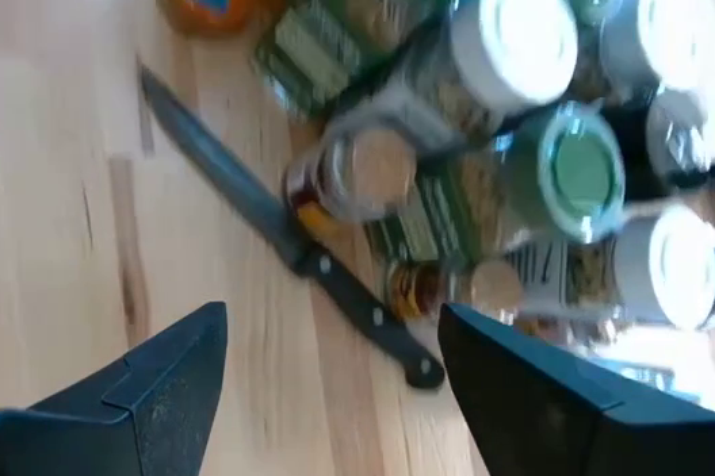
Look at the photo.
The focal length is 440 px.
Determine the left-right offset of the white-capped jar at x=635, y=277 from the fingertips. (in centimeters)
Right by 11.6cm.

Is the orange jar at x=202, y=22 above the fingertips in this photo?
Yes.

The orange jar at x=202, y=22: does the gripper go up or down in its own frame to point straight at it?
Up.

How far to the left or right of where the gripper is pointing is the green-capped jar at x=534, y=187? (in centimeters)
Right by 6.7cm.

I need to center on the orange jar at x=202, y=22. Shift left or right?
Left.

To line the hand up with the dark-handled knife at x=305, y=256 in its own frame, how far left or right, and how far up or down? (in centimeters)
Left by 0.5cm, down by 2.4cm.

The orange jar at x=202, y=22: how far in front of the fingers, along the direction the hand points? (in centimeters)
12.6cm.

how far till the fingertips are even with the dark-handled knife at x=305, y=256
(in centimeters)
10.0cm.

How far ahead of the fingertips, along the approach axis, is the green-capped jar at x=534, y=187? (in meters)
0.044m.

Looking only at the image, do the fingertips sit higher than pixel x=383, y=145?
No.

